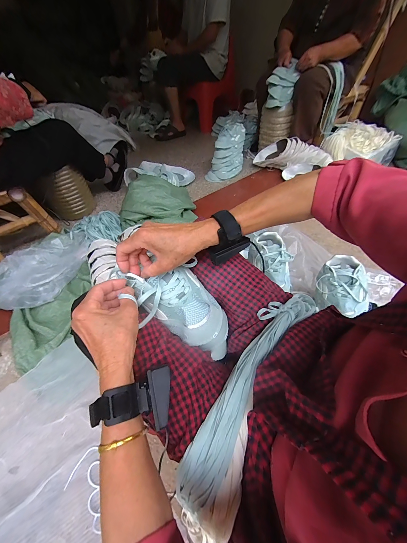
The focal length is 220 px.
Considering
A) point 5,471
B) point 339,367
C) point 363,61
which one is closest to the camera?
point 339,367

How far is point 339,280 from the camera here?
0.692 m

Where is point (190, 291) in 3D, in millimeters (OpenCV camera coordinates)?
(-24, 35, 383)

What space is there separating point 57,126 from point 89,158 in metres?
0.195

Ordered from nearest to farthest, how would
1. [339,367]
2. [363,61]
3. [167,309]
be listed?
[339,367] < [167,309] < [363,61]

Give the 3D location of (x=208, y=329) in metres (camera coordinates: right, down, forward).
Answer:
(0.008, 0.096, 0.365)

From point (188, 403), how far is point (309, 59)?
153.7 cm

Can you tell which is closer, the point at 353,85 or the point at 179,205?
the point at 179,205

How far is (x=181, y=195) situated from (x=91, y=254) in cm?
49.0

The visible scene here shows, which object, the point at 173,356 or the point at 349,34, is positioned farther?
the point at 349,34

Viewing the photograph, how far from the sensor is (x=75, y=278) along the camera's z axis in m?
0.863

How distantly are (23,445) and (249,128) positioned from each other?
1.955 meters

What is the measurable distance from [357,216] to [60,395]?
811 mm

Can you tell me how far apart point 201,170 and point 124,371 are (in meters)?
1.407

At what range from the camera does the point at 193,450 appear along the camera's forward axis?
287 millimetres

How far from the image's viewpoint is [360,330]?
26.0cm

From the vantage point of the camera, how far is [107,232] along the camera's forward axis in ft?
3.177

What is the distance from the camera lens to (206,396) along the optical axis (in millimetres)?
327

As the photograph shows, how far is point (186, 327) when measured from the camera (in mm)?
354

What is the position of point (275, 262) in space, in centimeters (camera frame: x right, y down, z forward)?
(23.7, -3.1, 74.2)

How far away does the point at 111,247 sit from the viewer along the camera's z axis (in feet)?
2.640

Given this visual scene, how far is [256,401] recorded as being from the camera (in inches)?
11.14

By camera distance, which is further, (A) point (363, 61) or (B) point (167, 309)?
(A) point (363, 61)
